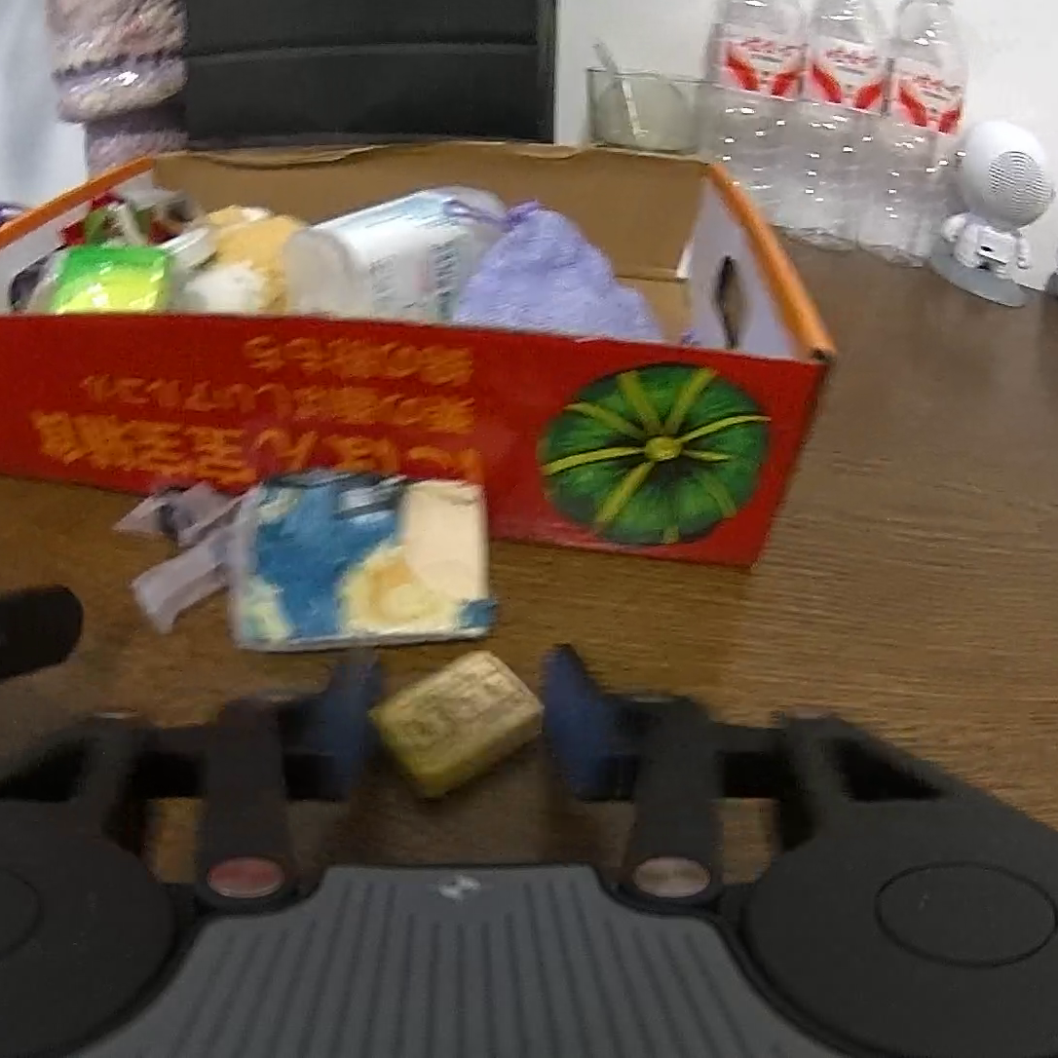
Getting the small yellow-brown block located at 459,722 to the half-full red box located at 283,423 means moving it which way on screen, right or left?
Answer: left
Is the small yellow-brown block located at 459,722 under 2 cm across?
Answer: No.
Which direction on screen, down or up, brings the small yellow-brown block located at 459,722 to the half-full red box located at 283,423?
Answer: up
